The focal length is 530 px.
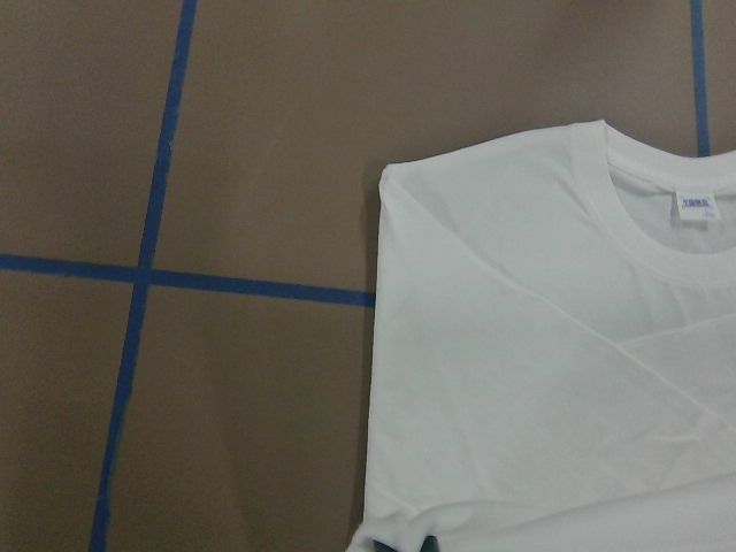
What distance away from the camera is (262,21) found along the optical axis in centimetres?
39.4

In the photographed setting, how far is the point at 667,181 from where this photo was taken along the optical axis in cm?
39.7

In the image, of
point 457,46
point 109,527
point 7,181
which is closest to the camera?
point 109,527

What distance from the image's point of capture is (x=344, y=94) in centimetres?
38.9

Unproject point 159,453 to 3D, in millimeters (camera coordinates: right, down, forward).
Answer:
(-130, 108, 332)

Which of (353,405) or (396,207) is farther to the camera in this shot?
(396,207)

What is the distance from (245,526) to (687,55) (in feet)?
1.552

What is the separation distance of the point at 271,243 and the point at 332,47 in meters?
0.155

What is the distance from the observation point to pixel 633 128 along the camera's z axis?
40.5 cm

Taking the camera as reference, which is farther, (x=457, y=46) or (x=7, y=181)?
(x=457, y=46)

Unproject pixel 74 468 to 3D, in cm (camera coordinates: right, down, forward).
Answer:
(-18.0, 11.6, 32.6)

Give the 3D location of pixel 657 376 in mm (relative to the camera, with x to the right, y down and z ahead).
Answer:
(198, 67, 366)

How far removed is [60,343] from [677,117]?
18.46 inches

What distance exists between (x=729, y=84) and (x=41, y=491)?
1.863 feet

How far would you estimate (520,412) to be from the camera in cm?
35.5

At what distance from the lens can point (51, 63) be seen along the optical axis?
14.68 inches

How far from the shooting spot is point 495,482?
345mm

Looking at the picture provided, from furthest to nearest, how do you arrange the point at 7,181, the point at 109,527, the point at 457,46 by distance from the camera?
the point at 457,46 → the point at 7,181 → the point at 109,527

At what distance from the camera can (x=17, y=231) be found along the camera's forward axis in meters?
0.350

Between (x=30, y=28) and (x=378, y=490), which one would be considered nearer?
(x=378, y=490)

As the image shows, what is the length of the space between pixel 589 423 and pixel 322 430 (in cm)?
17.7

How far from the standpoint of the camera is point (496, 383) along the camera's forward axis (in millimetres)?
356

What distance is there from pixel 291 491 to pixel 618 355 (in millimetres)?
235
